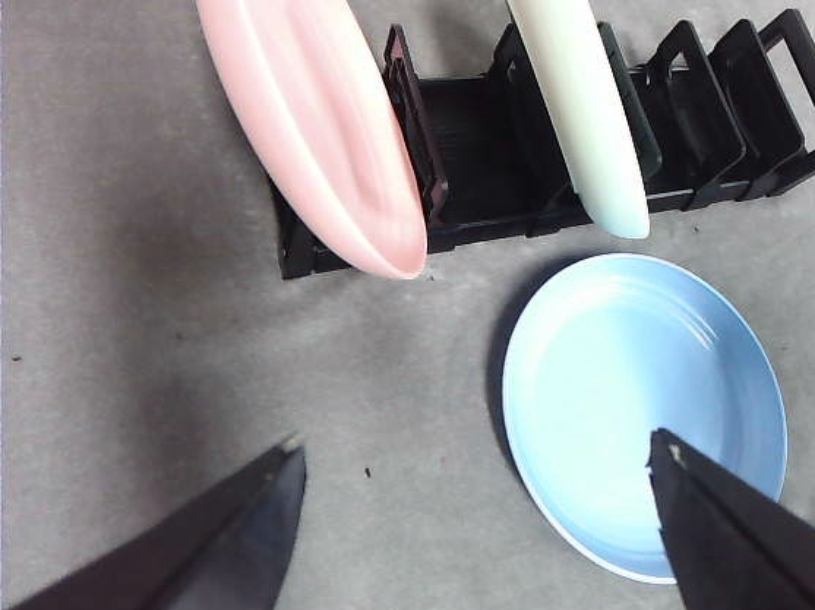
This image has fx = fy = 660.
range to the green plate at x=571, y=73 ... 291 mm.
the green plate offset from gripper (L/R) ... 39 mm to the right.
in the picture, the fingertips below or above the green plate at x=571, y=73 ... Below.
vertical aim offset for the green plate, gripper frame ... 59 mm up.
